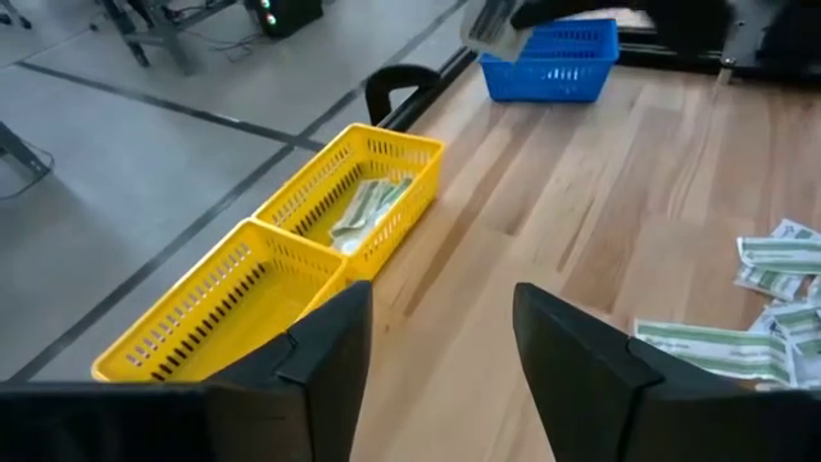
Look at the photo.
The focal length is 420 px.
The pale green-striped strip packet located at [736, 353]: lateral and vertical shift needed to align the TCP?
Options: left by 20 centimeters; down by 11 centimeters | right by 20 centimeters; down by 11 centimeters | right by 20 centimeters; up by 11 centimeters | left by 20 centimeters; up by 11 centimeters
right by 20 centimeters; down by 11 centimeters
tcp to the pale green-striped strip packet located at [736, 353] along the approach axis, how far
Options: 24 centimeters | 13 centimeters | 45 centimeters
13 centimeters
